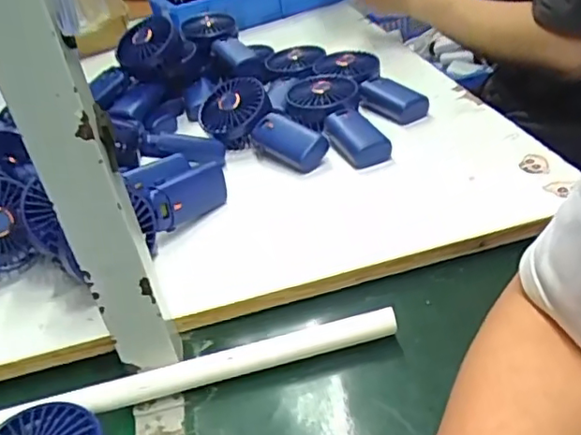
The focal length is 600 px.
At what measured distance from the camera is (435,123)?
2.248 feet

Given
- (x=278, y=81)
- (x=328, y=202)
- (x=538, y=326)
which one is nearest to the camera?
(x=538, y=326)

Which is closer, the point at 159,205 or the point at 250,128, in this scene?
the point at 159,205

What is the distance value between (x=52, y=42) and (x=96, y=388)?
0.243 meters

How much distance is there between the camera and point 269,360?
435 millimetres

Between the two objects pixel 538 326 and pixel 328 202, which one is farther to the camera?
pixel 328 202

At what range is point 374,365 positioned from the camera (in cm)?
44.2

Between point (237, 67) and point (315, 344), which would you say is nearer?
point (315, 344)

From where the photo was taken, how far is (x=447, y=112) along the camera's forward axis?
2.297 ft

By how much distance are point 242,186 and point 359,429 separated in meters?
0.309

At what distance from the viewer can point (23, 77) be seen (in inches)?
12.21

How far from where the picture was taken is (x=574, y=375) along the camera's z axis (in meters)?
0.310

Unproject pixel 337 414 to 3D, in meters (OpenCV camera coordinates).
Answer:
(0.032, 0.132, 0.400)

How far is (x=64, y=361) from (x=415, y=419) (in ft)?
0.899

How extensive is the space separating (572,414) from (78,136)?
11.73 inches

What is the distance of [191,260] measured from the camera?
1.898 feet

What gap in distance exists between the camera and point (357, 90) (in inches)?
27.81

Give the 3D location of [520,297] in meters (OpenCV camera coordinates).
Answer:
(0.138, 0.048, 0.360)

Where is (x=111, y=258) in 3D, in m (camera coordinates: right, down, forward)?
(-0.114, 0.026, 0.381)

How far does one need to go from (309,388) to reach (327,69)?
466 millimetres

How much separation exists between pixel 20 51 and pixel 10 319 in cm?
28.9

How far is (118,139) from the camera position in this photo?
609 millimetres

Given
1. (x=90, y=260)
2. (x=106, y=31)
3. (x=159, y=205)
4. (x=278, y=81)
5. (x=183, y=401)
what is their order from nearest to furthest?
(x=90, y=260) → (x=183, y=401) → (x=159, y=205) → (x=278, y=81) → (x=106, y=31)
